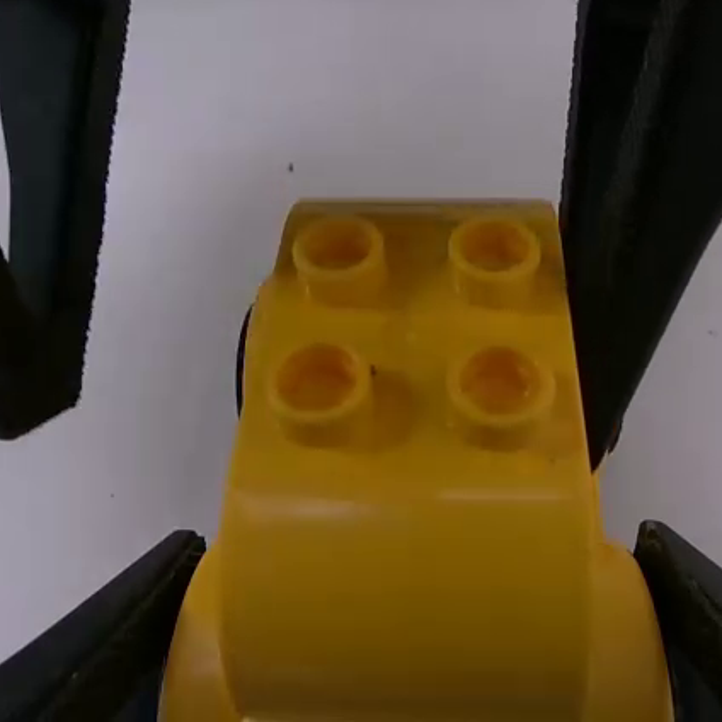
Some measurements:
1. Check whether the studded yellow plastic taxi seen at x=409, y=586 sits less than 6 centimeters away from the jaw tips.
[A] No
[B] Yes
B
